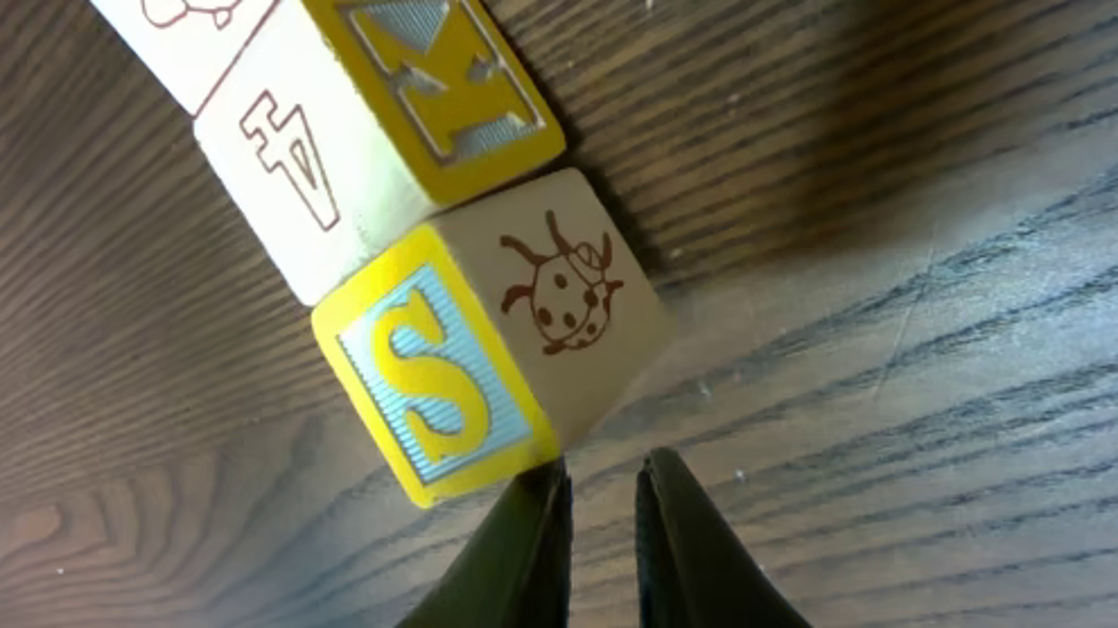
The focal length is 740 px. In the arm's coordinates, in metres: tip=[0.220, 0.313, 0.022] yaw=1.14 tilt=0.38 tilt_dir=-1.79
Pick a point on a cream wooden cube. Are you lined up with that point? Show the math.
Cream wooden cube: pixel (493, 333)
Where the gripper would land: (671, 339)
Error right in the image ≈ -0.012 m
Error up in the image ≈ 0.024 m
Image right, in the arm's axes = (cos(yaw), sin(yaw)) = (cos(1.14), sin(1.14)) = (0.418, 0.909)
Image up, in the arm's axes = (-sin(yaw), cos(yaw)) = (-0.909, 0.418)
Move = error right × image right + error up × image up = -0.012 × (0.418, 0.909) + 0.024 × (-0.909, 0.418) = (-0.027, -0.001) m
Target = tip + move = (0.220, 0.313) + (-0.027, -0.001) = (0.193, 0.312) m
Distance to move = √((-0.027)² + (-0.001)²) = 0.027 m
Lined up (within 0.02 m)? 0.027 ≥ 0.02, so no
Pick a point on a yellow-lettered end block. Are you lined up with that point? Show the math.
Yellow-lettered end block: pixel (412, 344)
Where the gripper would land: (671, 339)
Error right in the image ≈ -0.024 m
Error up in the image ≈ 0.019 m
Image right, in the arm's axes = (cos(yaw), sin(yaw)) = (cos(1.14), sin(1.14)) = (0.418, 0.909)
Image up, in the arm's axes = (-sin(yaw), cos(yaw)) = (-0.909, 0.418)
Move = error right × image right + error up × image up = -0.024 × (0.418, 0.909) + 0.019 × (-0.909, 0.418) = (-0.027, -0.014) m
Target = tip + move = (0.220, 0.313) + (-0.027, -0.014) = (0.193, 0.299) m
Distance to move = √((-0.027)² + (-0.014)²) = 0.030 m
Lined up (within 0.02 m)? 0.030 ≥ 0.02, so no
